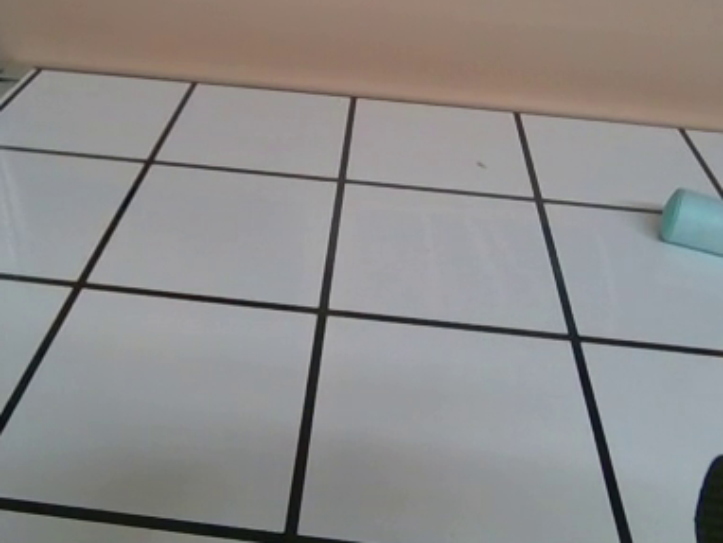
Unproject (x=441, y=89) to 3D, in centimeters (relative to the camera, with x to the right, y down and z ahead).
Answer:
(5.3, -12.0, 48.9)

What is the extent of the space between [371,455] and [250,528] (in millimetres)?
46

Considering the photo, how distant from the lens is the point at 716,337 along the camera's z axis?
30.9 cm

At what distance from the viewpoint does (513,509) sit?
0.778ft

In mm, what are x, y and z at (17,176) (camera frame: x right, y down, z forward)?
(-169, -46, 357)

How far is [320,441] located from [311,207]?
0.139m

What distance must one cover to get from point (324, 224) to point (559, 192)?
0.127 metres

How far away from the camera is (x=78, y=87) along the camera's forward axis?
0.438m

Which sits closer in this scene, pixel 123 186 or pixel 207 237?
pixel 207 237

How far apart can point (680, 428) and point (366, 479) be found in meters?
0.114

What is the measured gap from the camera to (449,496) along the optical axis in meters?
0.238

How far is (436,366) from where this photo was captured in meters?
0.282

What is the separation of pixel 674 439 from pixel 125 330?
200 millimetres

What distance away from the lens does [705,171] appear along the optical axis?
0.417 m

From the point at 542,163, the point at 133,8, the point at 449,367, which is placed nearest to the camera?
the point at 449,367

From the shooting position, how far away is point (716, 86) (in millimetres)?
477

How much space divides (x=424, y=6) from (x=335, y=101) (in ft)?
0.270

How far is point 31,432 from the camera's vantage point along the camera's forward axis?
24.2cm

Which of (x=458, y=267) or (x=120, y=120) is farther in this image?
(x=120, y=120)

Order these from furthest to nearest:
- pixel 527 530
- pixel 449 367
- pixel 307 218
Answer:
pixel 307 218 → pixel 449 367 → pixel 527 530

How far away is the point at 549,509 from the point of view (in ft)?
0.782

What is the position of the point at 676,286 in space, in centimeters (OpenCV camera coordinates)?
(13.7, 0.6, 33.3)

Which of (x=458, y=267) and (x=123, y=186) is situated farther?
(x=123, y=186)
